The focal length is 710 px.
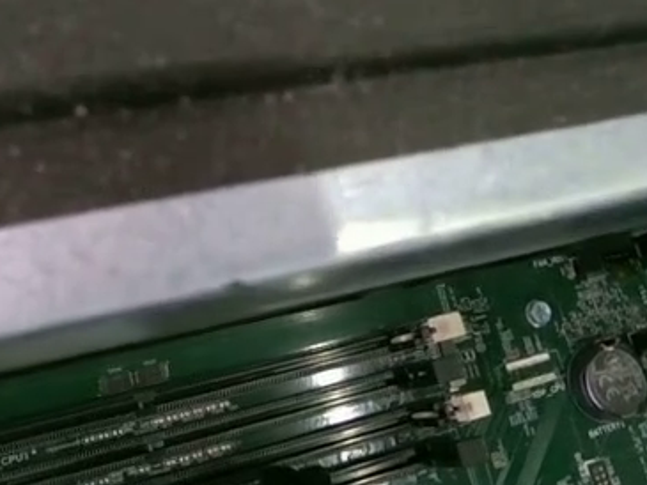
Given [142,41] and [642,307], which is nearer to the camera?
[142,41]

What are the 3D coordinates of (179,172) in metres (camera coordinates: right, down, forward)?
(-0.007, -0.003, 0.034)

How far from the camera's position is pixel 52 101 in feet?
0.105

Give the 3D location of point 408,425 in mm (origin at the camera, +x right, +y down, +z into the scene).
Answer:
(22, 48, 191)

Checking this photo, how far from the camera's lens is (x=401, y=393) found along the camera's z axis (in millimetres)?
192

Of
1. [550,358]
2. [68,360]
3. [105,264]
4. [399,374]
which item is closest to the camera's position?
[105,264]

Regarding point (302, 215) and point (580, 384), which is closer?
point (302, 215)

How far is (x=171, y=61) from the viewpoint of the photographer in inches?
1.35

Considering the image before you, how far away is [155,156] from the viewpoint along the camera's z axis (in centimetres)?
3.4

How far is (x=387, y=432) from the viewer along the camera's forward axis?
189mm

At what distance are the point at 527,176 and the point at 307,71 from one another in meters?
0.014

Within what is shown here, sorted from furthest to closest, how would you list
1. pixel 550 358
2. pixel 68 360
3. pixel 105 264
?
pixel 550 358, pixel 68 360, pixel 105 264

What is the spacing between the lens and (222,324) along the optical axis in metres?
0.182

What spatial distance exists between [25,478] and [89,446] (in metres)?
0.016

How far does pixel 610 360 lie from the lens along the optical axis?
0.214m

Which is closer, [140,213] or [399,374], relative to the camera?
[140,213]

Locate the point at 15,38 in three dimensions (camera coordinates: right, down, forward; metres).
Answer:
(-0.015, -0.010, 0.032)

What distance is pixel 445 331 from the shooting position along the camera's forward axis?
186mm

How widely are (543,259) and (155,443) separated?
0.127m

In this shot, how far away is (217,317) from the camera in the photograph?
177mm

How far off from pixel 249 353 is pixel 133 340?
3.0 cm

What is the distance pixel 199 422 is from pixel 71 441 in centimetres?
3.1
